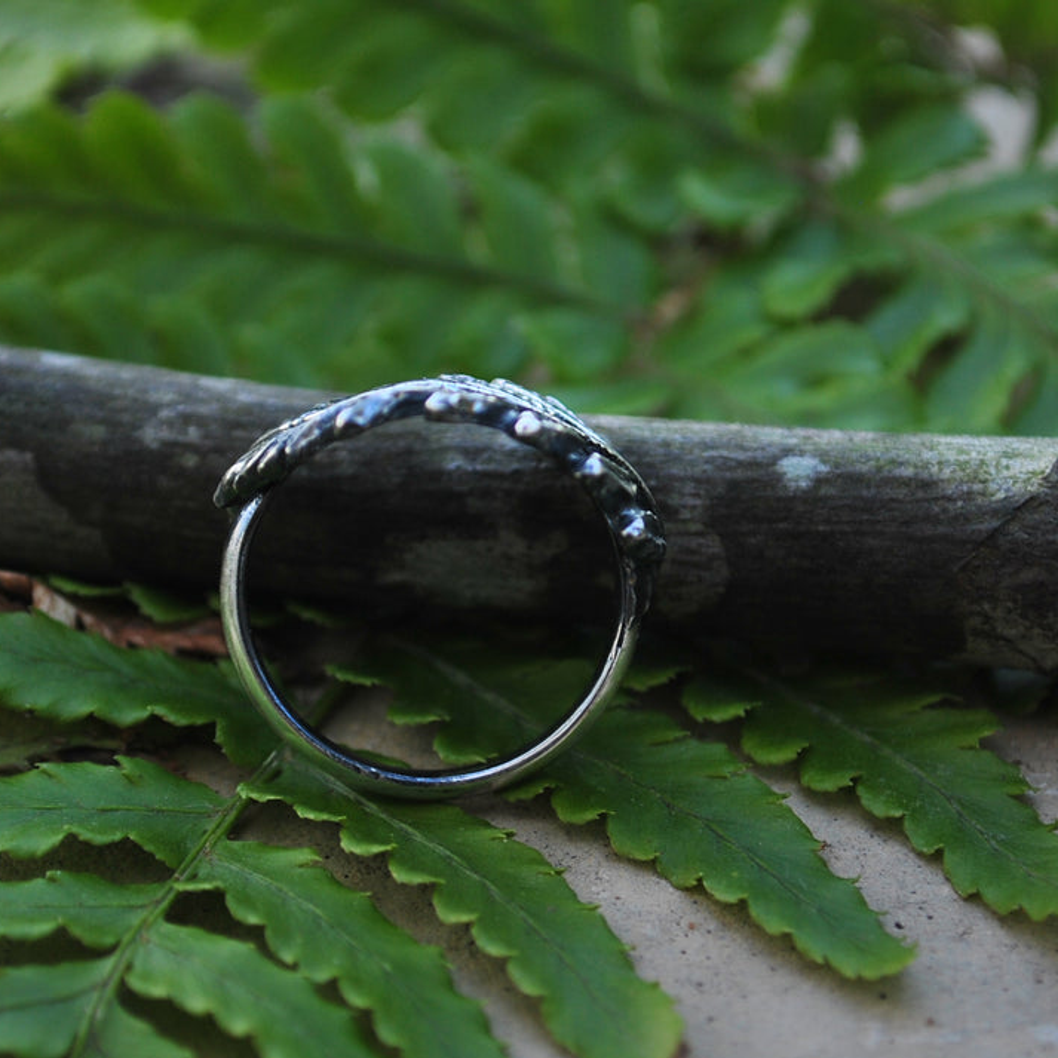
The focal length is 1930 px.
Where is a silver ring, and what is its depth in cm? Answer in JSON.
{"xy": [477, 410], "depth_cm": 9.0}
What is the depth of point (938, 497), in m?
0.092
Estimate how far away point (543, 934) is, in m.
0.083
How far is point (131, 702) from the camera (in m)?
0.093
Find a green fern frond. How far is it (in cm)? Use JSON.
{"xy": [649, 796], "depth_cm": 9.1}
